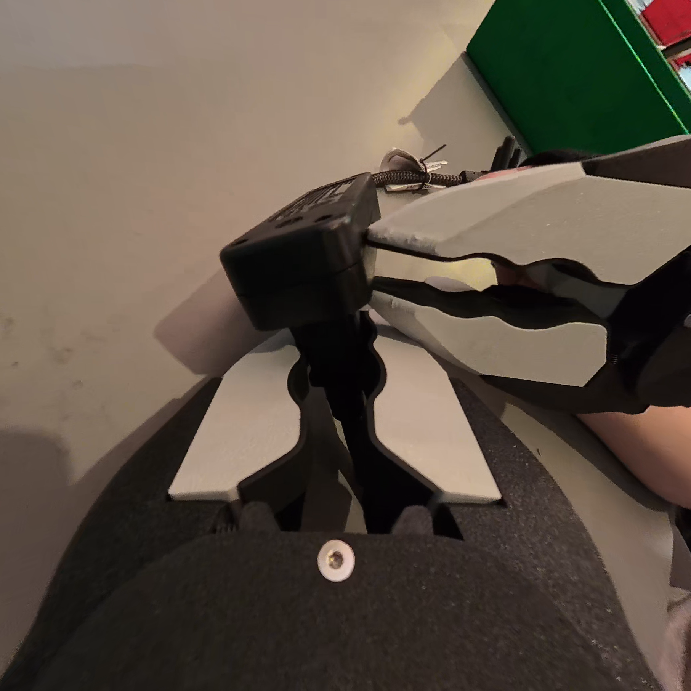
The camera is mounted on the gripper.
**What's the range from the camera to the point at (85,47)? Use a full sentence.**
Seen from the camera, the point at (85,47) lies at a depth of 14.7 cm.

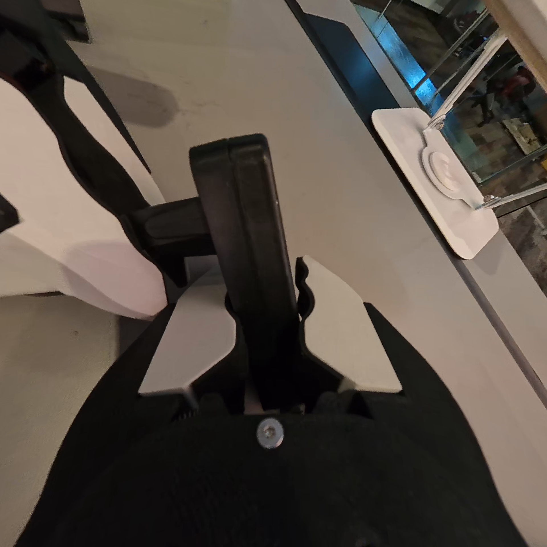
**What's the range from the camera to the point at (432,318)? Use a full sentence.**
Seen from the camera, the point at (432,318) lies at a depth of 22.3 cm.

